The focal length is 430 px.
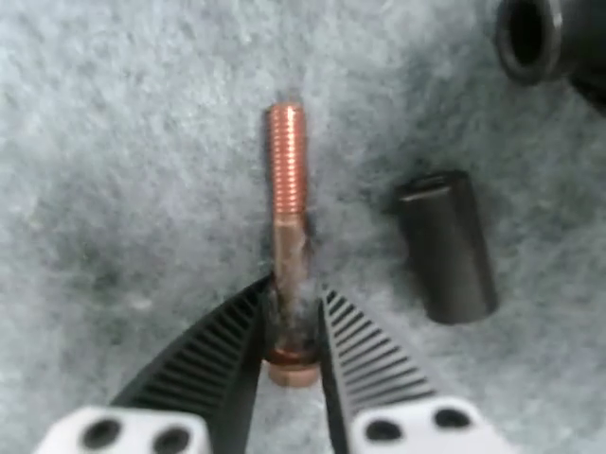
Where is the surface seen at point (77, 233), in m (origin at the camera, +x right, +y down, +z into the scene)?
(-0.072, 0.002, 0.137)

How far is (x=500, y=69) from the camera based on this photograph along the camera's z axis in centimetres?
10.7

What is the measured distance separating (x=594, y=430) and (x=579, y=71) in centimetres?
11.0

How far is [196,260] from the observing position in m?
0.133

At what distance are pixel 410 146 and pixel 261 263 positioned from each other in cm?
5.5

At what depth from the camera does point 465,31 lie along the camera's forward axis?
0.106 m

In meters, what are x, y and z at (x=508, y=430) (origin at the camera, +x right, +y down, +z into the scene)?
(0.065, 0.064, 0.134)

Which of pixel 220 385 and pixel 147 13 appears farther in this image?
pixel 147 13

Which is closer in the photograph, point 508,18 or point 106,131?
point 508,18

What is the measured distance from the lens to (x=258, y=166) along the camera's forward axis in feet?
0.401

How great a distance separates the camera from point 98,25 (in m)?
0.118

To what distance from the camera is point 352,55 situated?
0.364 feet

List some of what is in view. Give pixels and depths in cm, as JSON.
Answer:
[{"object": "copper bolt", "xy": [288, 169], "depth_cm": 11.5}]

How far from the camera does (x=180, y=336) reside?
0.338ft

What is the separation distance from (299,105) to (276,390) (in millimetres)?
92

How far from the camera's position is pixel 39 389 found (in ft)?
0.515

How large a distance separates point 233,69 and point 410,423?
0.095 meters

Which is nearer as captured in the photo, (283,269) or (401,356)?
(401,356)
